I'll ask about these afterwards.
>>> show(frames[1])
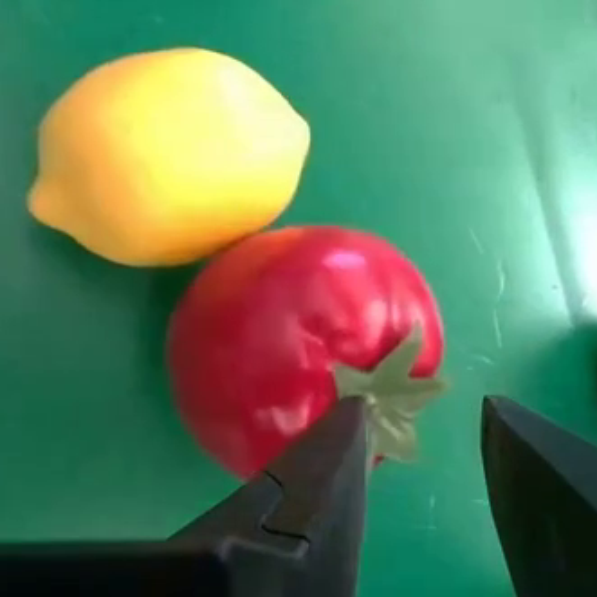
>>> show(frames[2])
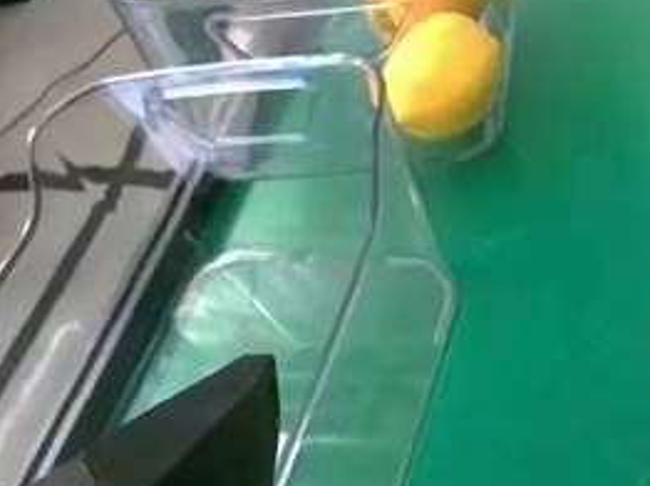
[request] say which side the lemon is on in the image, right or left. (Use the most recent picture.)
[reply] right
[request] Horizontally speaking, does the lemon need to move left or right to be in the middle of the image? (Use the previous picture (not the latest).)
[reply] right
